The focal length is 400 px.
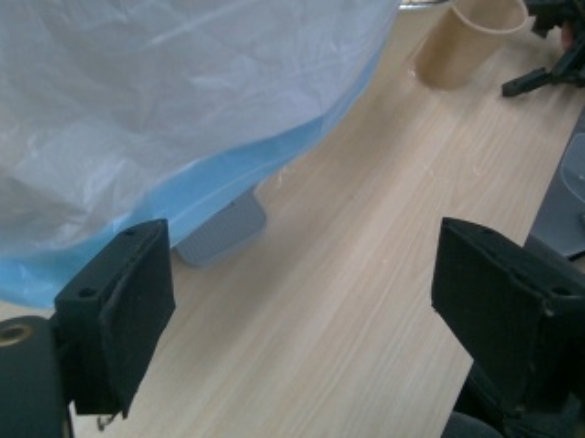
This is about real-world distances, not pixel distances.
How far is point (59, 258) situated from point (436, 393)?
0.28m

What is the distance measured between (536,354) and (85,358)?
7.8 centimetres

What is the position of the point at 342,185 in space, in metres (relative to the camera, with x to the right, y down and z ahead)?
(0.043, -0.029, 0.348)

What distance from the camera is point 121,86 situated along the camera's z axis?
0.335 ft

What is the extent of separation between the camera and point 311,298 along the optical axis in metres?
0.30

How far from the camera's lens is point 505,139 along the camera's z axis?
0.42 m

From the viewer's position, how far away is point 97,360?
0.07 meters

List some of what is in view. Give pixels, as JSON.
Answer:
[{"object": "clear blue-edged plastic bag", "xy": [106, 110]}]

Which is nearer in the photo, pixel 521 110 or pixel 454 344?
pixel 454 344

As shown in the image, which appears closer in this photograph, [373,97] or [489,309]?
[489,309]

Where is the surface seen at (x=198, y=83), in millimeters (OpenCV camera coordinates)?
(-28, -40, 115)

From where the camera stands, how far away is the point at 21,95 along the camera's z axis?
9.0 cm

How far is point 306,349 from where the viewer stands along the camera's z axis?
0.940 feet

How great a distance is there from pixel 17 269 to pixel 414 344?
0.27m

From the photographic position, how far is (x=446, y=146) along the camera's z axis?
1.298ft

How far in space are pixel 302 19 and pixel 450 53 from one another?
1.030ft

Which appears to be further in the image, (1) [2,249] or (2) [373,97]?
(2) [373,97]

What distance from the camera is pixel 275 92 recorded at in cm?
13.3
